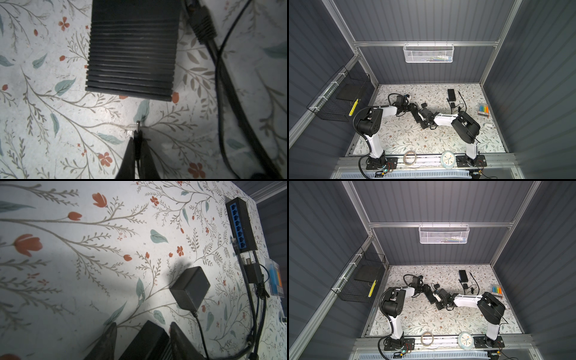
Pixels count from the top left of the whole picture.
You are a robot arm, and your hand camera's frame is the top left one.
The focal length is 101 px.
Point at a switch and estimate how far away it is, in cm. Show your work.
Pixel: (133, 51)
Edge pixels: (89, 42), (176, 51)
Span in pixels = √((176 − 89)² + (51 − 42)²) = 87 px
Real span ≈ 6.5 cm
Depth = focal length × real span / span in pixels = 101 × 6.5 / 87 = 7.5 cm
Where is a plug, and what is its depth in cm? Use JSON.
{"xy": [138, 133], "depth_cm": 9.4}
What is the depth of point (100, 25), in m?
0.08
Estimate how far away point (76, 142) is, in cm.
11.4
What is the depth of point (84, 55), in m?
0.11
